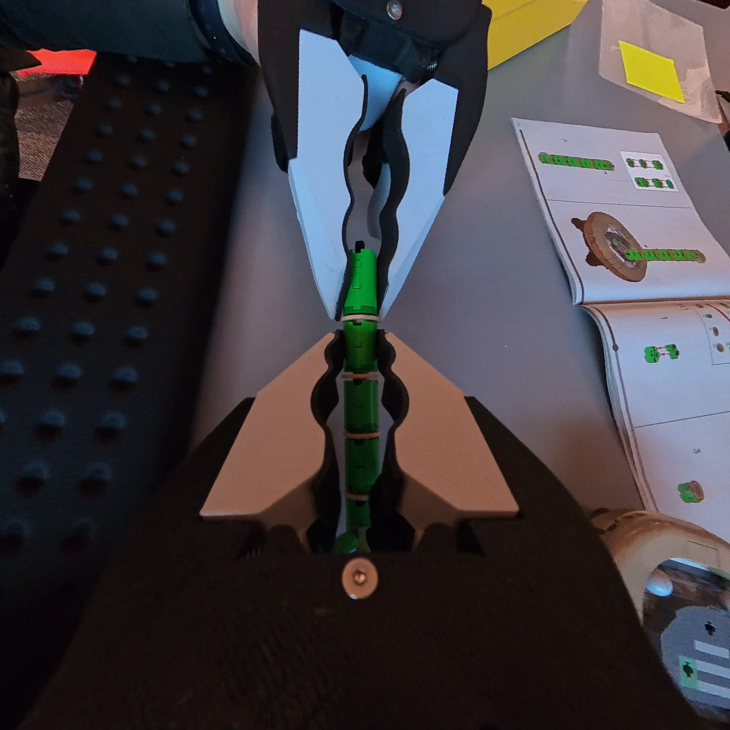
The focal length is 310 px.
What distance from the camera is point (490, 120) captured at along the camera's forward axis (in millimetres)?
283

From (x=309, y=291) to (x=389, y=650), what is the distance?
18.4 cm

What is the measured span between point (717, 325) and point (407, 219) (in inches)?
10.70

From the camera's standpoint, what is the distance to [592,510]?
0.625 ft

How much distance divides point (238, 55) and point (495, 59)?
241 millimetres

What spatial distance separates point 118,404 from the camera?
14.0cm

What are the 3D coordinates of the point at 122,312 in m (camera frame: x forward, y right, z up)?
(0.153, -0.121, 0.026)

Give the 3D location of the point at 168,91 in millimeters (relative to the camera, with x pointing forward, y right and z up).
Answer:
(198, -127, 177)

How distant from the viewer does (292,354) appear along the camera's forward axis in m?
0.185

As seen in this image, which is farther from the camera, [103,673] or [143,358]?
[143,358]

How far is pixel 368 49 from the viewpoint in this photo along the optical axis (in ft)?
0.412

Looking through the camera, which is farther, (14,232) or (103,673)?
(14,232)

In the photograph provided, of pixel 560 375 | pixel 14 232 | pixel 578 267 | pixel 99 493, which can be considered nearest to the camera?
pixel 99 493

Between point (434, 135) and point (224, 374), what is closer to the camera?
point (434, 135)

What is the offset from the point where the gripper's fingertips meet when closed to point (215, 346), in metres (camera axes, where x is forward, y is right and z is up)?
(0.025, -0.085, -0.002)

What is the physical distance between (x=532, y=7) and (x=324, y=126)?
306 mm

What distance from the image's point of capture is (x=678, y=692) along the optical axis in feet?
0.138

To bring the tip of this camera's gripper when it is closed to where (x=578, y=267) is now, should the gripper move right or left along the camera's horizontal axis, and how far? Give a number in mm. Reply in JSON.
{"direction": "right", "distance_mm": 171}

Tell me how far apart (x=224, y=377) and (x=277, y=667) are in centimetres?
15.3

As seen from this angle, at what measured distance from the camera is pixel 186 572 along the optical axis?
5.4cm

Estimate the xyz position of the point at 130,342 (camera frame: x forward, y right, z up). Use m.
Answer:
(0.149, -0.114, 0.011)

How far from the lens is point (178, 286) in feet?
0.531

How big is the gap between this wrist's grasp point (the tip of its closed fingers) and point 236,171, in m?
0.155

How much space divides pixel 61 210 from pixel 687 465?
16.42 inches

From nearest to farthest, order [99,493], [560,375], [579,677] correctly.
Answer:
[579,677] → [99,493] → [560,375]

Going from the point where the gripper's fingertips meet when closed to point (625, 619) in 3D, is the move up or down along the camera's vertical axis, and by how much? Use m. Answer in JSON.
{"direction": "down", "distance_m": 0.054}

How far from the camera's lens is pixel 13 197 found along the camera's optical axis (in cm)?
28.8
